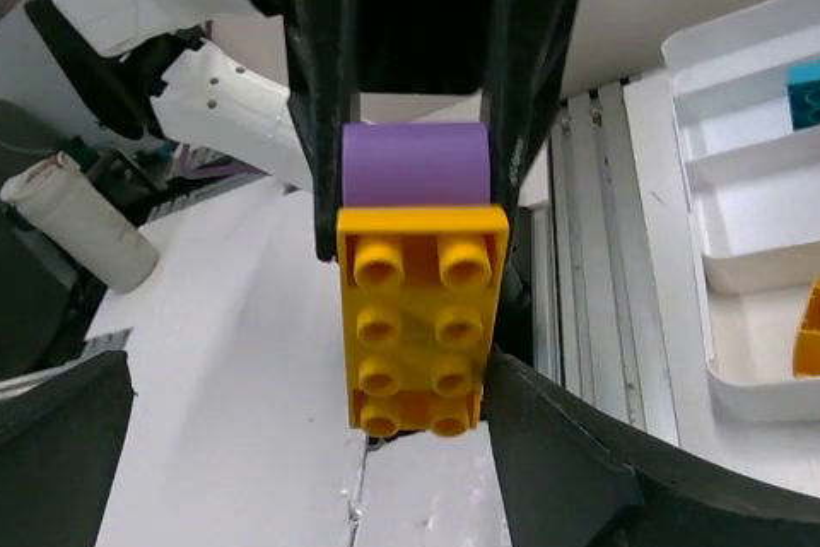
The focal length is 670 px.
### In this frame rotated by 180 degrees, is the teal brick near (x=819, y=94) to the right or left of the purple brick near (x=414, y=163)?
left

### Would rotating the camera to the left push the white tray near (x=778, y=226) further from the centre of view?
yes

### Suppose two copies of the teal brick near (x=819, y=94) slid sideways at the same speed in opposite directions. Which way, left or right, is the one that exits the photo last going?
left

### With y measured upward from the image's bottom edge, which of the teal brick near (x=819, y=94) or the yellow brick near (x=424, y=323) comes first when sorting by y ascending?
the yellow brick

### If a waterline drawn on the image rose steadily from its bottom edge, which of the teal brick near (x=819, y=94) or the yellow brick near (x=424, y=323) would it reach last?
the teal brick

